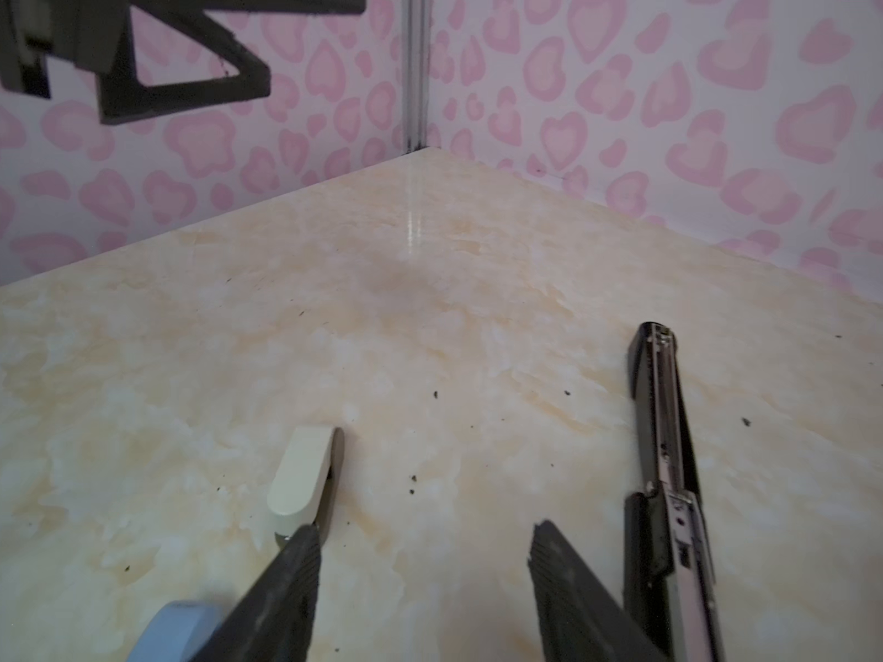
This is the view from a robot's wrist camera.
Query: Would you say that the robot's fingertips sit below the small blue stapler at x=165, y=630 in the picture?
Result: No.
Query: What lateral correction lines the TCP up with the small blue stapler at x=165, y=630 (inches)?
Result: Approximately 4.0in left.
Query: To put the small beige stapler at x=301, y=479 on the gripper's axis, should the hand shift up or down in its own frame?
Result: It's down.
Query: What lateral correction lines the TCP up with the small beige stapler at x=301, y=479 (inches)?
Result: Approximately 2.3in left.
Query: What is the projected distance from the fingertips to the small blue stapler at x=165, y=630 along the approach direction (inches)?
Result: The small blue stapler at x=165, y=630 is 0.9in ahead.
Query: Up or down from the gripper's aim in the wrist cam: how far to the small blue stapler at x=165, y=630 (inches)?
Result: I'd say 3.2in down.
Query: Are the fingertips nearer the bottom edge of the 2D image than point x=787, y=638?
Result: No.
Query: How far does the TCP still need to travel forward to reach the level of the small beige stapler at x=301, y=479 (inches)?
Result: Looks like 2.9in.
